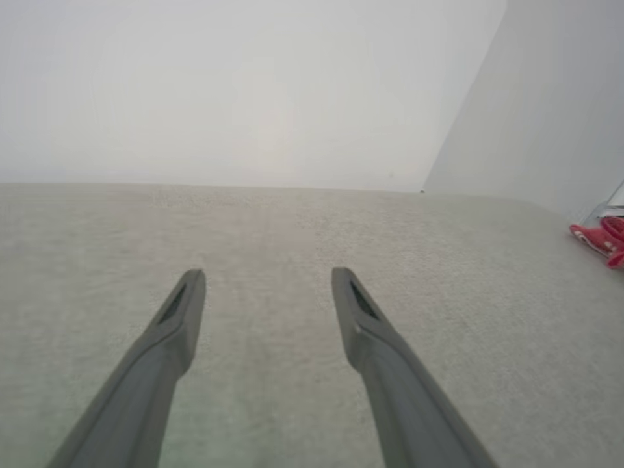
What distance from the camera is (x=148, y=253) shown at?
0.235 m

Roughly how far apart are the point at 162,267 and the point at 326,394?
0.466ft

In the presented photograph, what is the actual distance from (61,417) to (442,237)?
13.53 inches

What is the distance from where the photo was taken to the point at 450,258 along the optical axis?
12.68 inches

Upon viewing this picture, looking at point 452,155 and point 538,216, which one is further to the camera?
point 452,155

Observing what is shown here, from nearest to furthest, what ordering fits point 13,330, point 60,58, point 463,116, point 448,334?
1. point 13,330
2. point 448,334
3. point 60,58
4. point 463,116

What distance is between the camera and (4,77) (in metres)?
0.326

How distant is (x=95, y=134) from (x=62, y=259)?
0.274 m

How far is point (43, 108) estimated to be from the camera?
0.363 m

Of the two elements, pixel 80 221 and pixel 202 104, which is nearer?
pixel 80 221

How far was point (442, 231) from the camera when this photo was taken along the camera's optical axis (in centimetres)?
36.8

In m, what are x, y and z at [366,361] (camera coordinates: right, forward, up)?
(0.013, 0.080, -0.031)

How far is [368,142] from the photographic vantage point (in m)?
0.609

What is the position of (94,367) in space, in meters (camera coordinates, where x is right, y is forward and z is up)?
(-0.115, 0.156, -0.071)

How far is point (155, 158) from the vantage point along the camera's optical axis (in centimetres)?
46.0

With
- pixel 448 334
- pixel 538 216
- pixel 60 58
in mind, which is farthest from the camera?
pixel 538 216

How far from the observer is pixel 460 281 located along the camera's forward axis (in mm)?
294

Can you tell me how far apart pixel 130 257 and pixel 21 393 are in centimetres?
11.0

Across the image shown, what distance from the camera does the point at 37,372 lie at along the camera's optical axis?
0.147m

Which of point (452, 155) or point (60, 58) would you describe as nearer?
point (60, 58)

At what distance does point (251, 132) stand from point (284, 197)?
0.197 m

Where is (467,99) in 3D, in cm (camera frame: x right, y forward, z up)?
(29.7, 64.0, 26.1)

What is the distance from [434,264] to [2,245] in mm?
359
